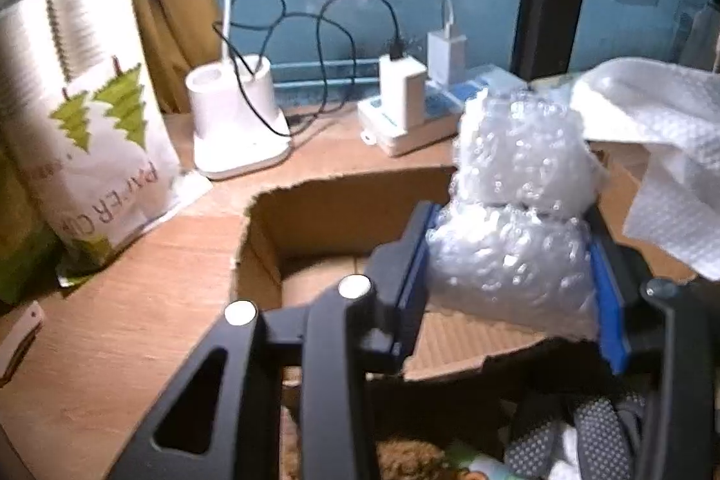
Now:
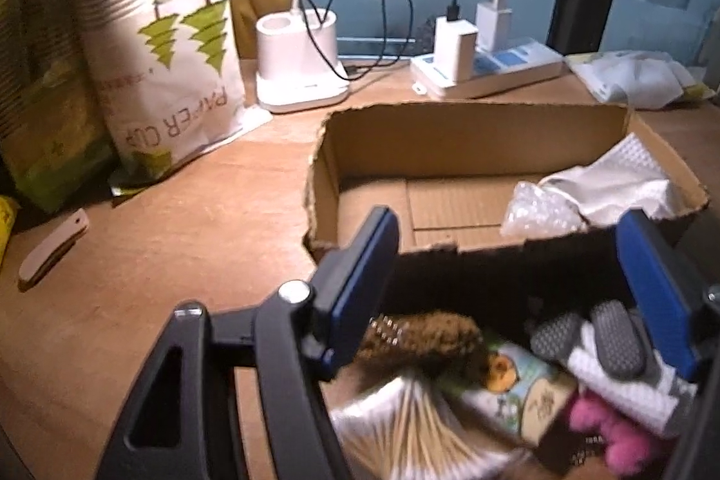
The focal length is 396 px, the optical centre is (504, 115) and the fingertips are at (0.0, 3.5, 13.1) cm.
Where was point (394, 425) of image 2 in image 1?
out of view
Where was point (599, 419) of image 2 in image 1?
out of view
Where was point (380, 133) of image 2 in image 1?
[318, 210]
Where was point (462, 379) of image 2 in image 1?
out of view
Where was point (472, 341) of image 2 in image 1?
[435, 469]
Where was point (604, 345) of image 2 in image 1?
[588, 462]
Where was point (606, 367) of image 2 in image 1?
out of view
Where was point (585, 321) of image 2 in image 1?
[566, 426]
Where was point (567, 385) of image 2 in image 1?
out of view
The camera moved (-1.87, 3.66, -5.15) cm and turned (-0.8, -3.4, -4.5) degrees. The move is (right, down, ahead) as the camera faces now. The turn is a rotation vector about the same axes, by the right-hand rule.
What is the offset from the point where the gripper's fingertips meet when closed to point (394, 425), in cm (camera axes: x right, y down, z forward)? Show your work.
In image 1: out of view, so can't triangulate
Depth by eye ≈ 13.8 cm
Right of the camera ≈ -5.2 cm
Down from the camera ≈ 14.6 cm
From the fingertips = (right, down, depth) - fingertips = (-5.2, 14.6, 13.8) - (0.0, 3.5, 13.1) = (-5.2, 11.1, 0.7) cm
Between the fingers? no
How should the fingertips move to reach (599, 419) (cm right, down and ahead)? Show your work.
In image 1: out of view, so can't triangulate
Depth by eye ≈ 15.8 cm
Right of the camera ≈ 5.0 cm
Down from the camera ≈ 16.1 cm
From the fingertips = (right, down, depth) - fingertips = (5.0, 16.1, 15.8) - (0.0, 3.5, 13.1) = (5.0, 12.6, 2.7) cm
Between the fingers? no
